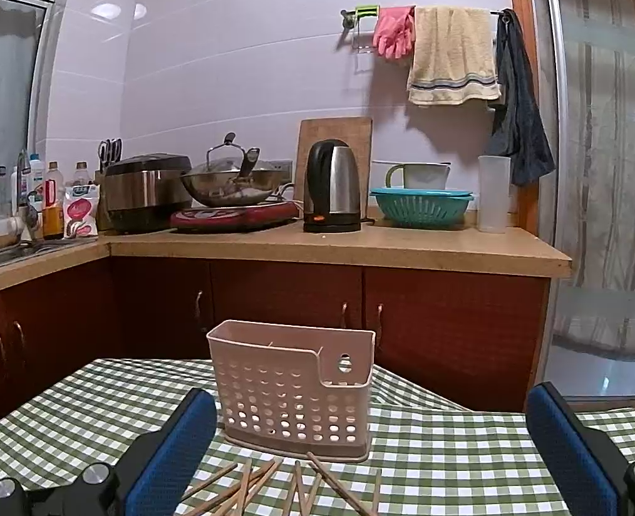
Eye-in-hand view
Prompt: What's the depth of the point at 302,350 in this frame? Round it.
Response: 38 cm

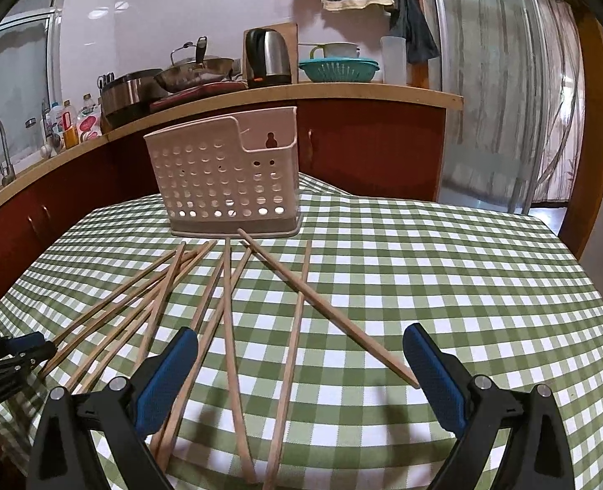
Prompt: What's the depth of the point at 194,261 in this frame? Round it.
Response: 27 cm

